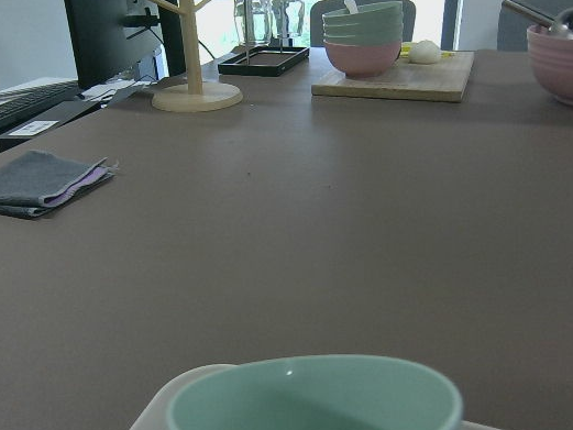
Operator: For this image, determine the depth of point (480, 136).
a) 64.3 cm b) 185.3 cm c) 109.1 cm
Robot: a) 64.3 cm
Operator: For this image, determine the depth of point (428, 191).
a) 50.8 cm b) 103.2 cm
Robot: a) 50.8 cm
Operator: For this image, determine the depth of point (483, 264).
a) 72.4 cm b) 38.9 cm c) 20.9 cm d) 134.8 cm
Robot: b) 38.9 cm
Operator: For this image, determine the depth of point (498, 162).
a) 56.8 cm b) 106.9 cm c) 201.2 cm d) 30.2 cm
Robot: a) 56.8 cm
Operator: For this image, determine the depth of point (267, 316).
a) 34.3 cm b) 70.4 cm
Robot: a) 34.3 cm
